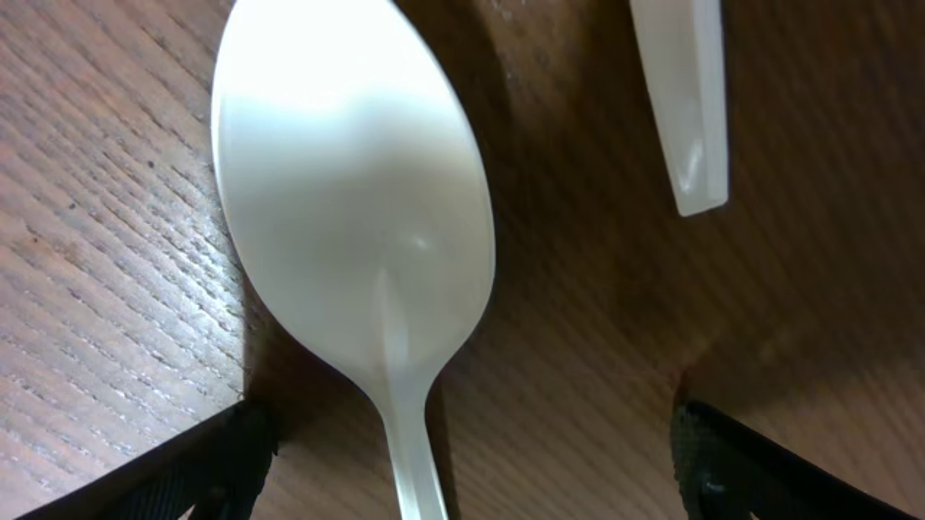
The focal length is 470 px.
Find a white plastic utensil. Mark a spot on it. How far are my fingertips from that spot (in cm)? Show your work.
Where the fingertips would meet: pixel (461, 427), depth ≈ 9.5 cm
White plastic utensil: pixel (351, 174), depth ≈ 6.9 cm
Forward = object depth − fingertip depth = 6.9 − 9.5 = -2.6 cm
Right of the fingertips ≈ -1.6 cm
Down from the fingertips ≈ -4.6 cm
Distance = √(forward² + right² + down²) = √((-2.6)² + (-1.6)² + (-4.6)²) = 5.5 cm
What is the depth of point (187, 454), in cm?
7.0
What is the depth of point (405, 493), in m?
0.104
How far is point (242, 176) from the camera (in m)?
0.068
